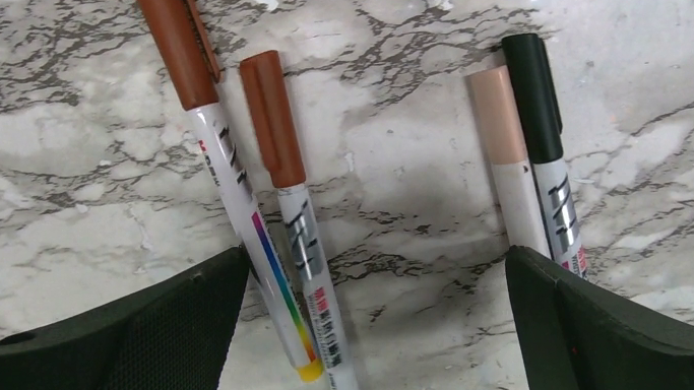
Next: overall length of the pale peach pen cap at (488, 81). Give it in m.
roughly 0.030 m

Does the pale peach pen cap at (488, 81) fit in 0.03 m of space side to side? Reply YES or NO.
YES

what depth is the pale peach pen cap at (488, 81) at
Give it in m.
roughly 0.139 m

